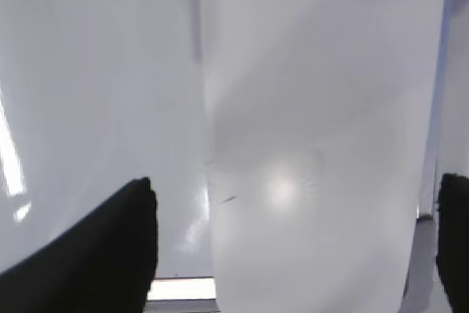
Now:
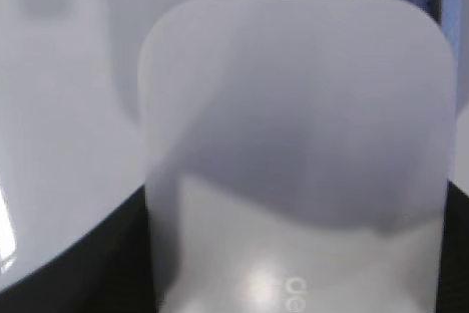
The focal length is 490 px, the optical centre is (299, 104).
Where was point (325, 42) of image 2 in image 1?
out of view
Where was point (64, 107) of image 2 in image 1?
[129, 19]
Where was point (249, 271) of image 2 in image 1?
[279, 140]
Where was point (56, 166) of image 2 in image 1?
[120, 68]
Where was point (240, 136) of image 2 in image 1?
[277, 37]
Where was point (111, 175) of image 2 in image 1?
[164, 77]
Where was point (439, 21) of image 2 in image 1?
out of view
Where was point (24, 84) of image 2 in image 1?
out of view
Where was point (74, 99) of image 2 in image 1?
[138, 13]
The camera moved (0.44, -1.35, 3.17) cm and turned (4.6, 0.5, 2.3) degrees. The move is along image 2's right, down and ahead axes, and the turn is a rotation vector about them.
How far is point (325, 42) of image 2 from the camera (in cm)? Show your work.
Same point in image 1: out of view, so can't triangulate
Depth ≈ 9.7 cm
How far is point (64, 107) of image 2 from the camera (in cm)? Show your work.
Same point in image 1: (129, 19)
Lens distortion: small
With the camera's turn undone = (129, 19) rotated by (-4.6, -0.5, -2.3) degrees = (123, 66)
Parallax in x = 123 - 64 = 59 px
Pixels from centre = 123 - 299 = -176 px
Depth = (focal length · move right - pixels from centre · move ahead) / parallax = (490 · 0.44 - (-176) · 3.17) / 59 = (215.6 - (-557.92)) / 59 = 773.52 / 59 = 13.1 cm
